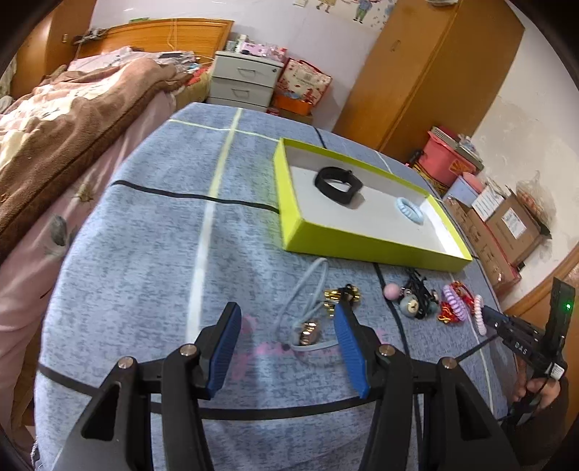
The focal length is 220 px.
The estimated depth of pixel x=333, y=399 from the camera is 11.2 centimeters.
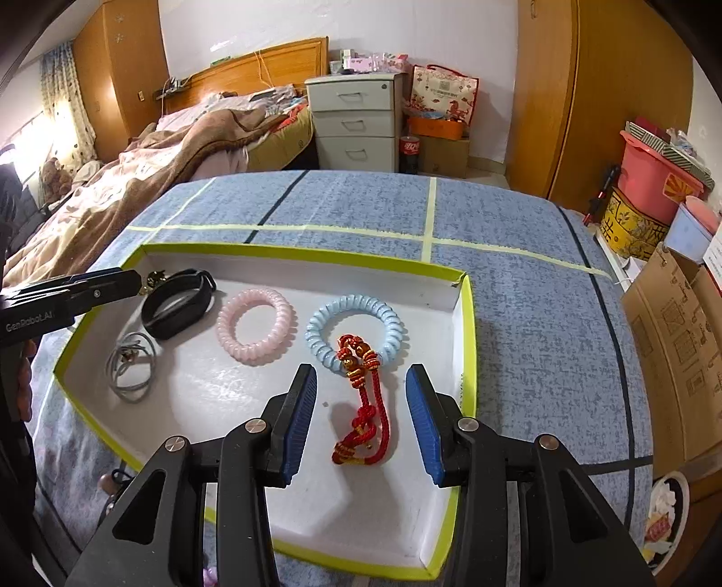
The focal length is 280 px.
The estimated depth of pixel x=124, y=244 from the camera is 26.6 centimeters.
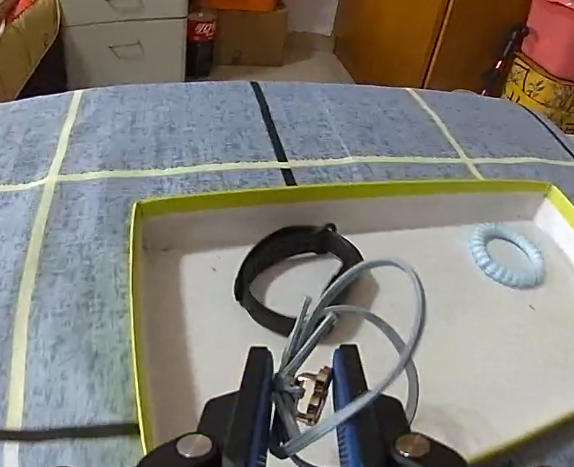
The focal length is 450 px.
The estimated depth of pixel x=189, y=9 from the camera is 132.7 centimeters.
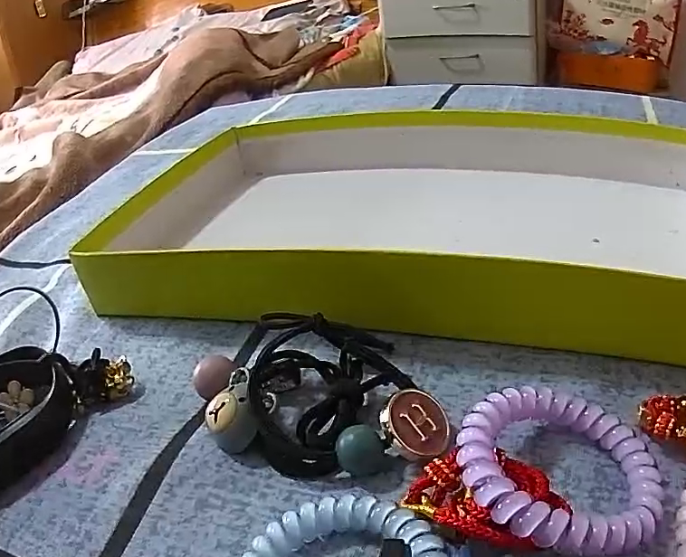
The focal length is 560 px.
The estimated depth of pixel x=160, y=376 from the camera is 19.6 centimeters.
